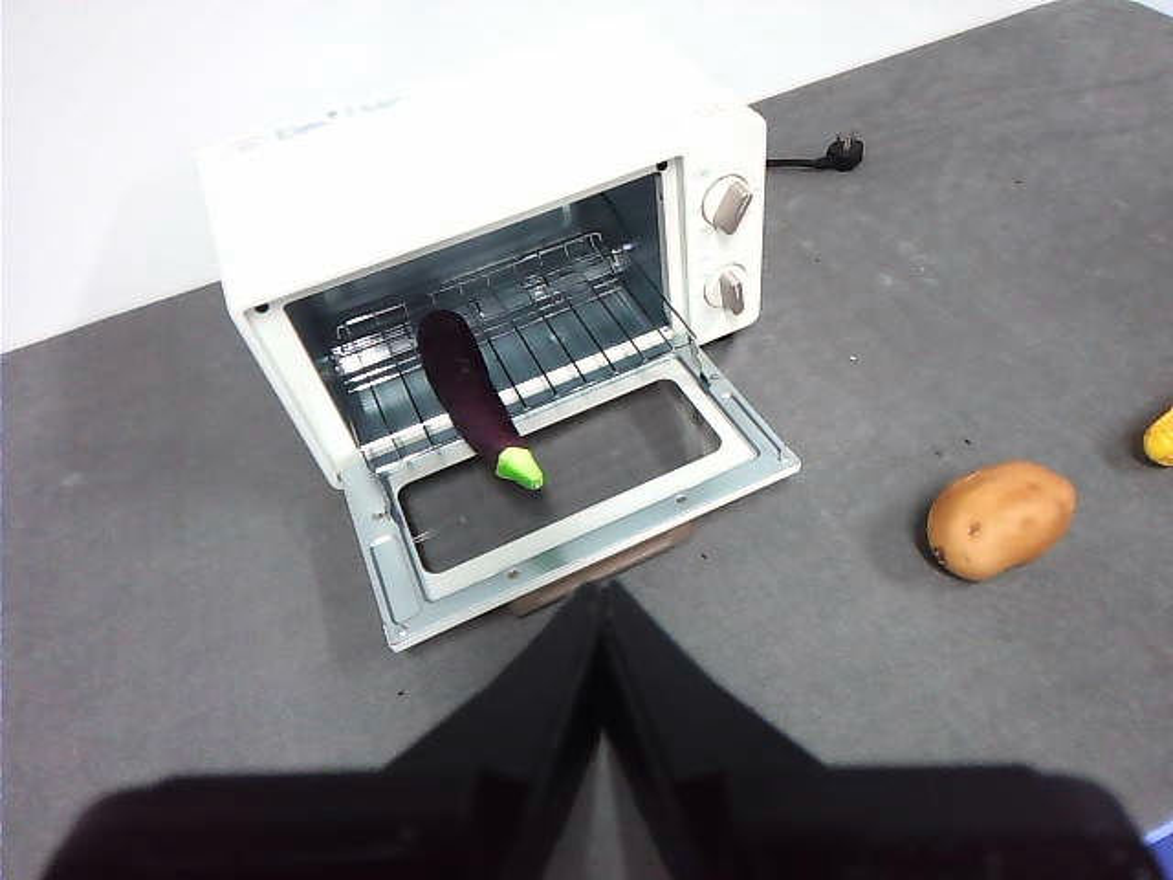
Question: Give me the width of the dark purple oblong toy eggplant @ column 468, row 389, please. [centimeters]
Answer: 3.3 cm.

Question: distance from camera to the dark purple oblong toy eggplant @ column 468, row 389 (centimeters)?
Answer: 54.8 cm.

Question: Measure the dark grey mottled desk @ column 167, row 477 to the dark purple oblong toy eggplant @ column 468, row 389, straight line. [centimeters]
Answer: 30.4 cm.

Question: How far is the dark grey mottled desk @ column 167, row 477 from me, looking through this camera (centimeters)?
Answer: 68.2 cm.

